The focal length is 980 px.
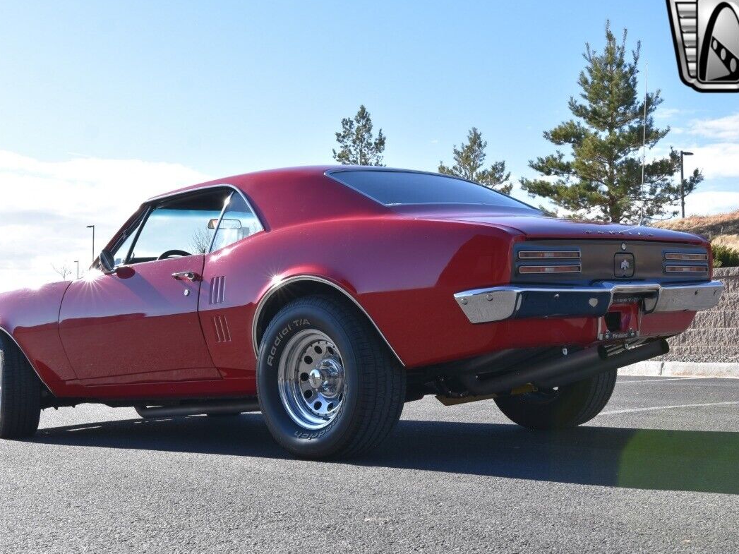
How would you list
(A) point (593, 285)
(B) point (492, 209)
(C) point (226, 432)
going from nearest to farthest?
(A) point (593, 285) < (B) point (492, 209) < (C) point (226, 432)

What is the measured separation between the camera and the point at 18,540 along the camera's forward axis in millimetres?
3229

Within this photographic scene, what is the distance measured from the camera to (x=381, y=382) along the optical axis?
14.4ft

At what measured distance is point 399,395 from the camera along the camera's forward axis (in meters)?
4.47

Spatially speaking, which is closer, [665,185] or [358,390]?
[358,390]

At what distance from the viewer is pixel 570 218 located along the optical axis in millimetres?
5054

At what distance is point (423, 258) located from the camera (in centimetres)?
428

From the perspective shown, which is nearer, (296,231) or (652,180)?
(296,231)

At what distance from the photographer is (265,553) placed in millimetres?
2965

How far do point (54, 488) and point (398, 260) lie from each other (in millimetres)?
1808

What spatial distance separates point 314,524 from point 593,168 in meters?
42.8

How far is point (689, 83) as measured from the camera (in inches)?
449

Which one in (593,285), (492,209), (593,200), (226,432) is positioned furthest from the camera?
(593,200)

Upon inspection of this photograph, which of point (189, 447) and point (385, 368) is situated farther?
point (189, 447)

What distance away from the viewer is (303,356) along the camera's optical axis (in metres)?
4.78

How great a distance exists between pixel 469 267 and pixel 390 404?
0.76 metres

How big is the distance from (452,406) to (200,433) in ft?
8.20

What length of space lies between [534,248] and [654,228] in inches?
39.8

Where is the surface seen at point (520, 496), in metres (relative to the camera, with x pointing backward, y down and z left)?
(-3.74, 0.84, -0.57)

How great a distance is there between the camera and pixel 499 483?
159 inches

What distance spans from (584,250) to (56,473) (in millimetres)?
2708

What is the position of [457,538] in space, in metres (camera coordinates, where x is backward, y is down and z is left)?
(-3.09, 0.82, -0.28)

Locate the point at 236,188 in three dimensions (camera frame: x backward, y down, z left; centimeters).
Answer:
(-544, -49, 74)
